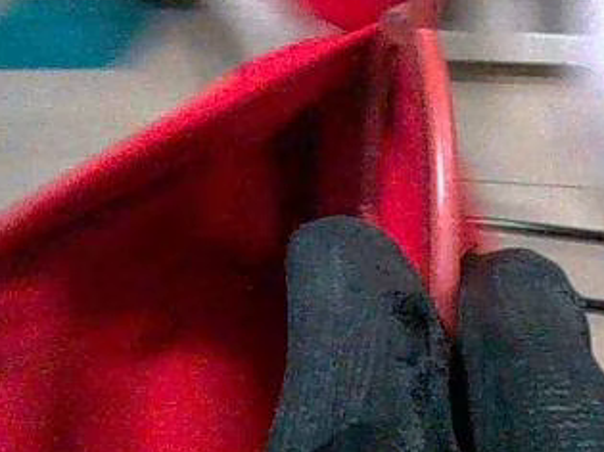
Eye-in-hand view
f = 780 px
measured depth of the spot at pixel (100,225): 150 mm
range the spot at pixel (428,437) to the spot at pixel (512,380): 10 mm
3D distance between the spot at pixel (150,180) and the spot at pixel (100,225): 13 mm
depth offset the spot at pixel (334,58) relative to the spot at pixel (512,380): 89 mm
